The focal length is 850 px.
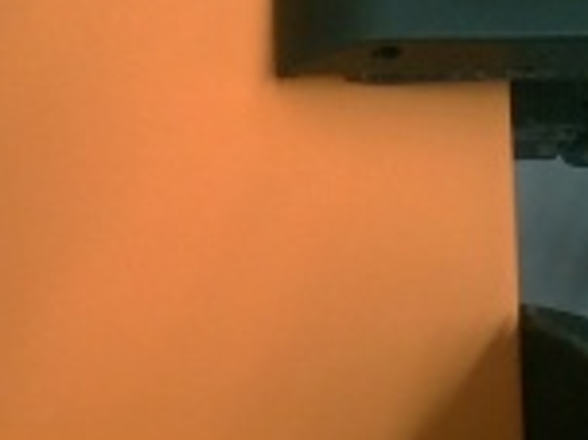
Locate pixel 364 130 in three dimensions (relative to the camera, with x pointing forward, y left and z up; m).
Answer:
(0.096, -0.007, 0.009)

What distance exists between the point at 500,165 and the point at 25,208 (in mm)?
51

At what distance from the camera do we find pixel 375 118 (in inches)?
3.81

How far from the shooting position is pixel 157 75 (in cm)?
9.3

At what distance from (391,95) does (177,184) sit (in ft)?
0.082

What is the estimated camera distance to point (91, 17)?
9.3 cm

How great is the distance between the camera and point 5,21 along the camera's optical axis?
0.092 meters

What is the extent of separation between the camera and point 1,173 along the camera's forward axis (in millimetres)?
88

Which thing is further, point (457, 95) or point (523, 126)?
point (523, 126)

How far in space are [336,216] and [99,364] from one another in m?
0.030

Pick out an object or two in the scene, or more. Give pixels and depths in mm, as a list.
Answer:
- case (192, 223): 91 mm

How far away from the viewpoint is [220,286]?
0.090 metres

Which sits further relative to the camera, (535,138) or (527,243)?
(527,243)

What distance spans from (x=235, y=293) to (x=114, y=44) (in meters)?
0.030

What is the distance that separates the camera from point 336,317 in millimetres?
92

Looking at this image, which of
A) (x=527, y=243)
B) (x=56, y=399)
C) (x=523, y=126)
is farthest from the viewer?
(x=527, y=243)

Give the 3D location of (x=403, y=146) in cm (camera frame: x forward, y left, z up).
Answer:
(9.7, -1.1, 0.8)

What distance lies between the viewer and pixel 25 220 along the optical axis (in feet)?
0.288
